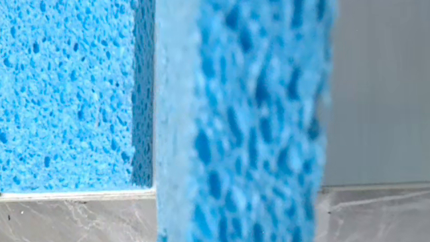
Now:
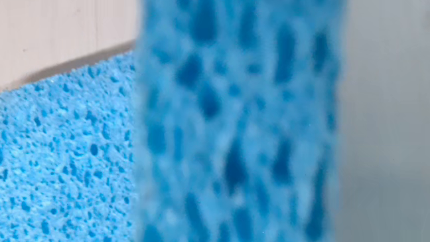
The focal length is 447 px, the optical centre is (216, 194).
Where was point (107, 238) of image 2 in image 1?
[89, 9]
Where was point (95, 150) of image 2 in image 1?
out of view
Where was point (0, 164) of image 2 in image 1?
out of view
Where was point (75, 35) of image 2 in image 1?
out of view
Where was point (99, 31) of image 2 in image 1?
out of view
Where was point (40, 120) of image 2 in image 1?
out of view
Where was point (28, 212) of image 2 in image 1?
out of view
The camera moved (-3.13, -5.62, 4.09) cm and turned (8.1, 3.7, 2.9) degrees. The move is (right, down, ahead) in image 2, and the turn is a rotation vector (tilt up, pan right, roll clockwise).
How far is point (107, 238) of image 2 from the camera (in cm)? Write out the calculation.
In image 1: (89, 9)
Lens distortion: small, but non-square pixels can throw off triangulation
Depth ≈ 15.0 cm
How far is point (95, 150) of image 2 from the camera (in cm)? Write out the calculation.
In image 1: out of view, so can't triangulate
Depth ≈ 15.7 cm
